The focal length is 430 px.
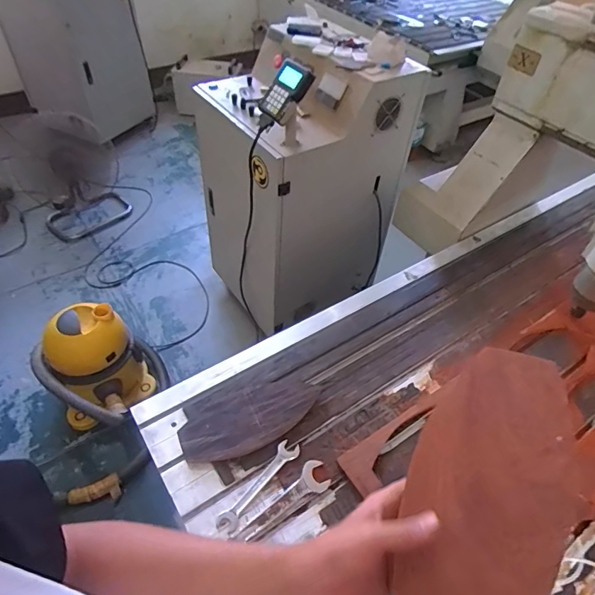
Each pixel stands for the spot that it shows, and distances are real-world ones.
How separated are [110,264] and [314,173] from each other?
136.5cm

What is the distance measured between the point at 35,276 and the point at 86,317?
86.7 centimetres

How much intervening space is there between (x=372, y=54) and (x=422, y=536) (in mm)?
1349

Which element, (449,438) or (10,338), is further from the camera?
(10,338)

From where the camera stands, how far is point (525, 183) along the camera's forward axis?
1244 mm

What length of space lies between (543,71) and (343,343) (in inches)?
33.96

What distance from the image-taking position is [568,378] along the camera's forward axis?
0.98 m

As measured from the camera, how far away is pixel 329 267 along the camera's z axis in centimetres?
179.8

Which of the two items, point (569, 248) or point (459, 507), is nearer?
point (459, 507)

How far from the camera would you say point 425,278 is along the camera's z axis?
3.858 feet

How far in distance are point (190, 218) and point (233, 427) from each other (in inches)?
77.34

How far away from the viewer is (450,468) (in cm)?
37.4

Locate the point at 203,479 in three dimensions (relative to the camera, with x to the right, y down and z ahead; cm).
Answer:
(-17.3, 33.6, 78.9)

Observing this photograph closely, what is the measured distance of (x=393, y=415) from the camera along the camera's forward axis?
0.89 m

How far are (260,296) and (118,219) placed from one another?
1244 mm

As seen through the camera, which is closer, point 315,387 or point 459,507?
point 459,507

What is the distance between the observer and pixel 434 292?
1138 mm

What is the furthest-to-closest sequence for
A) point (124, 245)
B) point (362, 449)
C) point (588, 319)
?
point (124, 245) → point (588, 319) → point (362, 449)

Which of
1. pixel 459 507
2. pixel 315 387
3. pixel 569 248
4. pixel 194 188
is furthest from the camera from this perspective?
pixel 194 188

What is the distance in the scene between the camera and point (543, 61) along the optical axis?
107.9 cm

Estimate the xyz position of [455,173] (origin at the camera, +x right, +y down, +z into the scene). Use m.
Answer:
(0.488, -0.383, 1.325)

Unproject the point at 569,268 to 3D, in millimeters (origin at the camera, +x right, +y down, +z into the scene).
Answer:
(779, -84, 1227)

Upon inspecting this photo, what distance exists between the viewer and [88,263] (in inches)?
88.76
